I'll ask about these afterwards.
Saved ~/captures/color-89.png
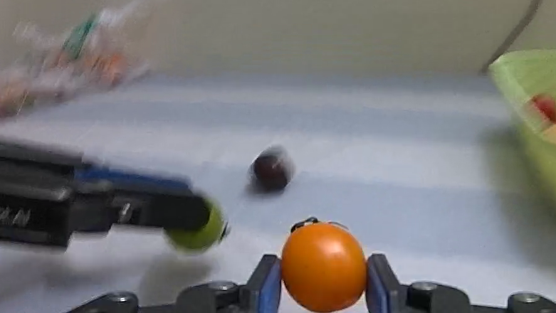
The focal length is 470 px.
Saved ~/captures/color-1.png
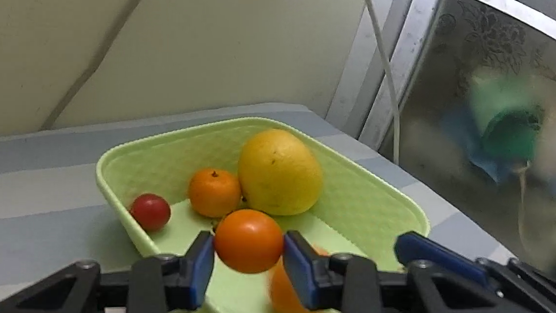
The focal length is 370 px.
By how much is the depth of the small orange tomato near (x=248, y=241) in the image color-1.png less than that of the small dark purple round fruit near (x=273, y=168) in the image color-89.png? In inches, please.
5.1 in

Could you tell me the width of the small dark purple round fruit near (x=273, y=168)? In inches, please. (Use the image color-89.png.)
0.9 in

